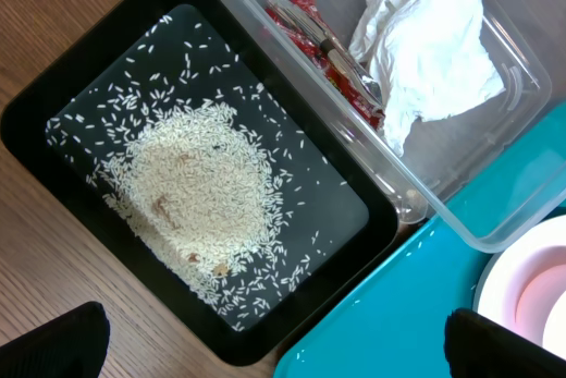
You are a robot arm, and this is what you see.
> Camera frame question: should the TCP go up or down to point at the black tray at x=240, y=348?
Down.
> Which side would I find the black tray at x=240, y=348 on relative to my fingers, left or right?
Left.
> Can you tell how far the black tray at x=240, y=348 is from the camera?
Around 31.7 cm.
